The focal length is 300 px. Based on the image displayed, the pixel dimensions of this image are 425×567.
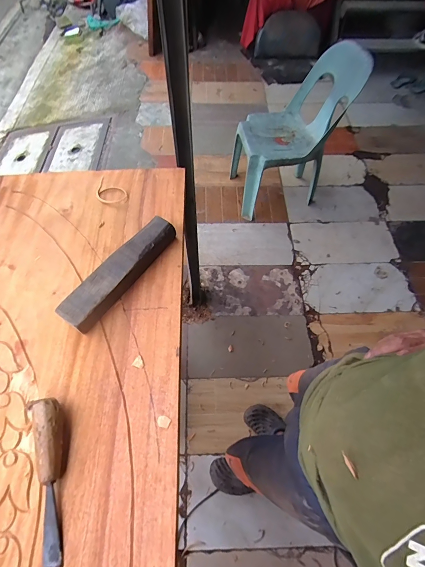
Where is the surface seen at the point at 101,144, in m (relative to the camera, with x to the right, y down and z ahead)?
(-0.783, -0.985, 2.143)

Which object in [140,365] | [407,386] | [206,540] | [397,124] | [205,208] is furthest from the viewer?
[397,124]

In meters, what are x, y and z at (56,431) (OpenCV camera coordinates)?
(-0.221, 0.211, 0.432)

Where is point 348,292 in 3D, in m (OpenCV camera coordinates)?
(0.715, 0.048, 1.590)

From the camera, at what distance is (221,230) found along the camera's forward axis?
5.994 ft

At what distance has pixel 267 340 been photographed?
148.0cm

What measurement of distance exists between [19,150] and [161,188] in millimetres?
2150

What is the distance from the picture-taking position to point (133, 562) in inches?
15.02

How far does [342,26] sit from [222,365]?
2.41 m

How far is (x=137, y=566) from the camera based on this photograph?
37.9 cm

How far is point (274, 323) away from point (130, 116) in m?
1.85

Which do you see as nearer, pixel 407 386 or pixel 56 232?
pixel 407 386

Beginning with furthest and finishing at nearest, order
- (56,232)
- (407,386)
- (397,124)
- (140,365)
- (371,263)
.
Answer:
(397,124), (371,263), (56,232), (140,365), (407,386)

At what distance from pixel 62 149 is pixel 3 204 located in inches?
70.68

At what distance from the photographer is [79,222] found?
655 mm

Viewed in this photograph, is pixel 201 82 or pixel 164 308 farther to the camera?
pixel 201 82

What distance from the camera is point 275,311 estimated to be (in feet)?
5.06

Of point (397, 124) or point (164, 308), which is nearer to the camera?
point (164, 308)

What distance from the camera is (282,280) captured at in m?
1.65

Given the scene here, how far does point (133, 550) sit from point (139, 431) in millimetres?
138

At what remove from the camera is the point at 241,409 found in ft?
4.33

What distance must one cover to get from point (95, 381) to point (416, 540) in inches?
17.14

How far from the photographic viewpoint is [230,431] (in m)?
1.28
